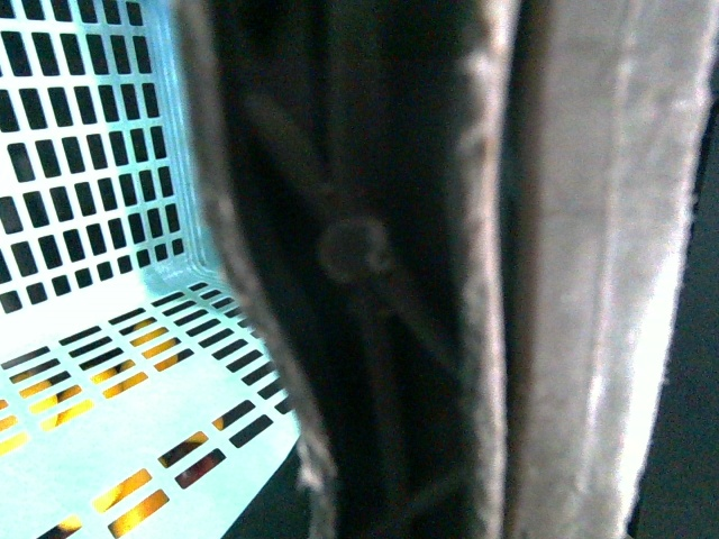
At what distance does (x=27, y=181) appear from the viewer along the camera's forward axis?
24.5cm

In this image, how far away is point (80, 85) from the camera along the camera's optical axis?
0.803ft

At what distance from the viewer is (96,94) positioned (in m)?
0.250

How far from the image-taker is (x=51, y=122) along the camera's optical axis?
24.1 centimetres

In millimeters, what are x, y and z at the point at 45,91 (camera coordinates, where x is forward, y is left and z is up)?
(235, 166, 98)

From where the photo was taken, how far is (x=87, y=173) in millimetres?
262

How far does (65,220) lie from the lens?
263mm

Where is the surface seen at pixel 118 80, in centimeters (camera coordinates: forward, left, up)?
(25.6, 13.9, 11.3)

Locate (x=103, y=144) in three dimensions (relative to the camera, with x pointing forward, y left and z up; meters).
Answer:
(0.262, 0.150, 0.078)

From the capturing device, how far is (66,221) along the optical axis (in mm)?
263

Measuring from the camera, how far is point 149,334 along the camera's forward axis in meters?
0.276

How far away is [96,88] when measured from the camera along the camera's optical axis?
0.250m
